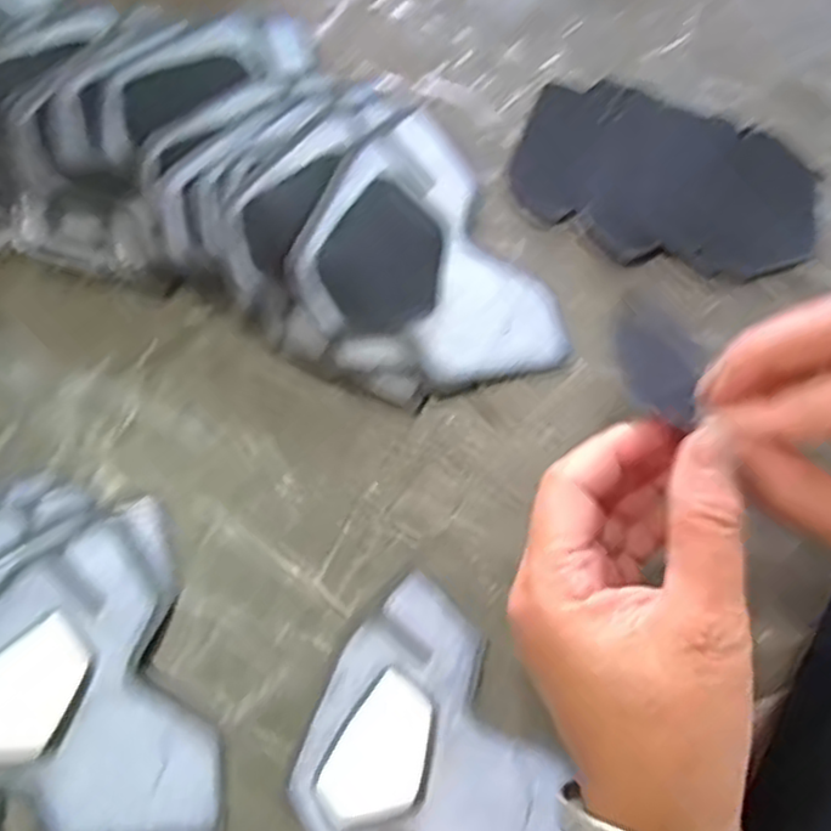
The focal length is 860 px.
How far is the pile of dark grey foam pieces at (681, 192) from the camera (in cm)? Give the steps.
Edges: (518, 141), (815, 241)
True size ≈ 14.4 cm
Size in the image = √((815 - 518)² + (241 - 141)²) = 313 px
Distance from the camera = focal length · true size / size in the image = 860 · 14.4 / 313 = 39.6 cm
